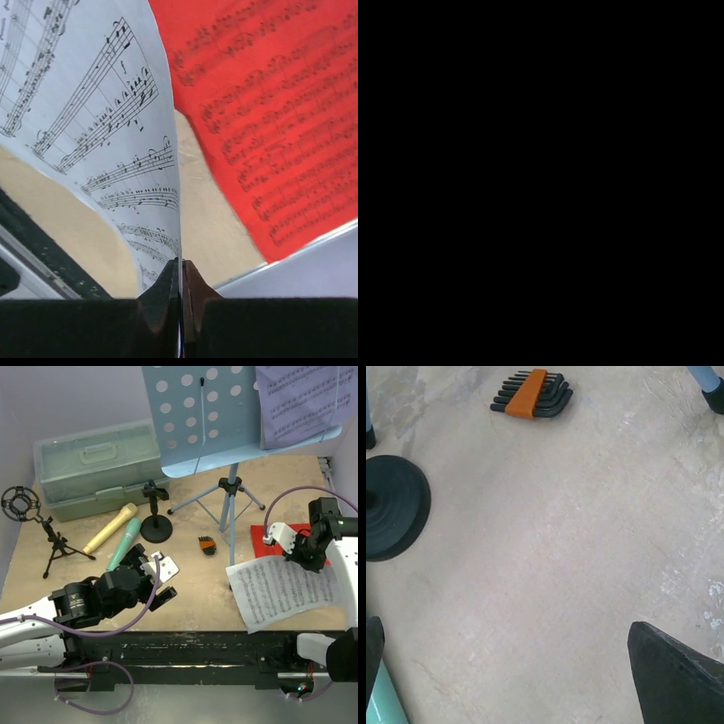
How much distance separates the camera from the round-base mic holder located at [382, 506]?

The z-distance from the camera to the round-base mic holder located at [382, 506] is 39.2 centimeters.

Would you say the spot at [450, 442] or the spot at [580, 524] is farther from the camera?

Of the pair the spot at [450, 442] and the spot at [580, 524], the one farther out is the spot at [450, 442].

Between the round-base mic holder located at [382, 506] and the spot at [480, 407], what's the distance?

From the round-base mic holder located at [382, 506] to the spot at [480, 407] it is 13.7 centimeters.

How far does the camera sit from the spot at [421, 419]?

The range from the camera to the spot at [421, 419] is 43.1 centimeters.

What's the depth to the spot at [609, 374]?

The spot at [609, 374] lies at roughly 38.4 centimeters from the camera.

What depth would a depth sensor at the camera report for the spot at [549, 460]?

Relative to the camera, the spot at [549, 460] sits at a depth of 37.8 centimeters.

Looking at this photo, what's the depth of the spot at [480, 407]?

Along the camera's viewing axis, the spot at [480, 407] is 41.4 centimeters out.

